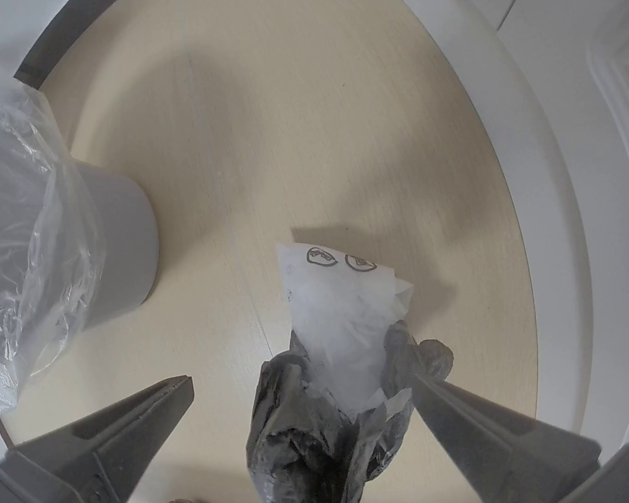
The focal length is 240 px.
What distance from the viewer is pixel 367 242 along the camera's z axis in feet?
0.69

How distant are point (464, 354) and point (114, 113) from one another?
0.54 meters

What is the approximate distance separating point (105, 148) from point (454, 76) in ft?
1.47

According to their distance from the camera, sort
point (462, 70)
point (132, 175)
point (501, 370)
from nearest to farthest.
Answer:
point (462, 70) → point (501, 370) → point (132, 175)

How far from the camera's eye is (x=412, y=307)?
8.03 inches

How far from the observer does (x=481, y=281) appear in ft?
0.63

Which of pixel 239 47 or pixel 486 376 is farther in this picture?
pixel 239 47

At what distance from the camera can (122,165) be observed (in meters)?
0.25

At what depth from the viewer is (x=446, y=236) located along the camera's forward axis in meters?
0.20

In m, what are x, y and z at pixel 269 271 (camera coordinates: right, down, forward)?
(-0.042, 0.018, 0.224)

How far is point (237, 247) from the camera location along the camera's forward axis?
228 mm

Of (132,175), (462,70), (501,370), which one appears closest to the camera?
(462,70)

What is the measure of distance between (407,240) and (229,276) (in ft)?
0.56

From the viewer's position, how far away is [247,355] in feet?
0.76

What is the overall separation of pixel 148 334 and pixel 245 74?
1.079ft

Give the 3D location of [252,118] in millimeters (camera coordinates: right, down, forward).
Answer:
(-62, -136, 222)

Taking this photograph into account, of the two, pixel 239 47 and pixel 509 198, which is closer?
pixel 509 198

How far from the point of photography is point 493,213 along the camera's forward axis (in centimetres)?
19.0

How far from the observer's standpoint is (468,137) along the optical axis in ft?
0.62

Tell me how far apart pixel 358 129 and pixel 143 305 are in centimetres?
31.2

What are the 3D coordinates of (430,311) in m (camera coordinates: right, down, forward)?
(0.105, 0.053, 0.202)

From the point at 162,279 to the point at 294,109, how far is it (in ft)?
0.77
